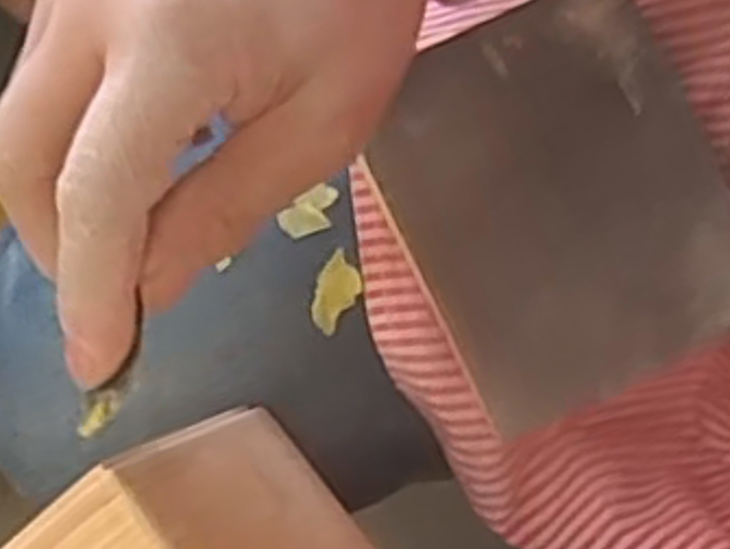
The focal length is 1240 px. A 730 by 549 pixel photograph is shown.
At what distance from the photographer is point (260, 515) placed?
0.338m

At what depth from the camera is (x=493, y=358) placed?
383 millimetres

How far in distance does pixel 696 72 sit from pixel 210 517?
21.5 cm

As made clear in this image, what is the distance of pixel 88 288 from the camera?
275 millimetres

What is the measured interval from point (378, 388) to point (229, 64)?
0.169m

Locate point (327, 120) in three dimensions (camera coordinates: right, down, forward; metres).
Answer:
(-0.009, -0.036, 0.293)

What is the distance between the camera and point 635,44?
0.392 m

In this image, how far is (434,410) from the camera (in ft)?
1.310

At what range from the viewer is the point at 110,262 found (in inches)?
10.74

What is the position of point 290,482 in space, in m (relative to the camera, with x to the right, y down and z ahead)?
(-0.022, 0.062, 0.364)

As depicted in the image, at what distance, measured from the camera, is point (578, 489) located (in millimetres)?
426

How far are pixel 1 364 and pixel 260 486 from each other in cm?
10.9

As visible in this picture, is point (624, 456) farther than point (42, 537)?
Yes

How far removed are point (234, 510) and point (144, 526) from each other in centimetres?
3.9

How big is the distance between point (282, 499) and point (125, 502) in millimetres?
66

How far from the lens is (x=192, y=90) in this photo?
26.8cm

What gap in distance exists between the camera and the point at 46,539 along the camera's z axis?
0.302m

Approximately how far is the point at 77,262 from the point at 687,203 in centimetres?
20.2

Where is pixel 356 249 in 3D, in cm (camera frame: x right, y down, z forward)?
(-0.3, -0.8, 39.4)
